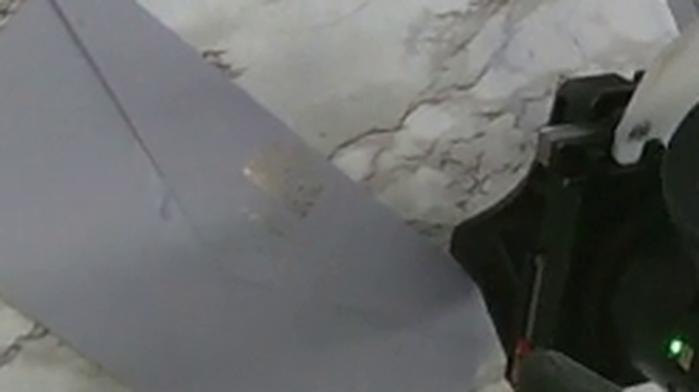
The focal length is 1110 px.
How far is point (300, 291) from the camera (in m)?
0.405
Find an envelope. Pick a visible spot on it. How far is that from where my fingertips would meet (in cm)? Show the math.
Where the fingertips would meet: at (184, 376), depth: about 14.9 cm
Envelope: at (170, 238), depth: about 38.6 cm
Ahead = object depth - fingertip depth = 38.6 - 14.9 = 23.7 cm
Right of the fingertips: about -1.6 cm
Down from the fingertips: about -1.8 cm
Distance = sqrt(ahead^2 + right^2 + down^2) = sqrt(23.7^2 + (-1.6)^2 + (-1.8)^2) = 23.8 cm
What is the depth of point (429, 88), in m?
0.437
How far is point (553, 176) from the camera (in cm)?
30.7
